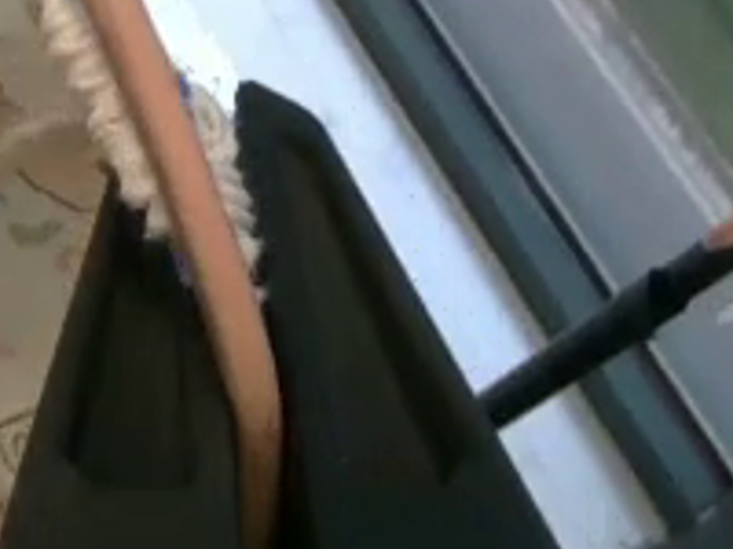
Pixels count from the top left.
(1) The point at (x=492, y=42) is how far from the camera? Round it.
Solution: Approx. 5 ft.
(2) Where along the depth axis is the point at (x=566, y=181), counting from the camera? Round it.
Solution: Approx. 5 ft.
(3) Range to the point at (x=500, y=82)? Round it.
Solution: Approx. 5 ft.
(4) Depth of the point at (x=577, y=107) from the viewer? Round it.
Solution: Approx. 5 ft.
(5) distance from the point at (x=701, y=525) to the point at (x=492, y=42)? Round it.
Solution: Approx. 2 ft.
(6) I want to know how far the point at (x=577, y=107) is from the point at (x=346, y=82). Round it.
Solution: Approx. 1 ft.
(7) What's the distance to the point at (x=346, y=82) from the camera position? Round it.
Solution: Approx. 5 ft.
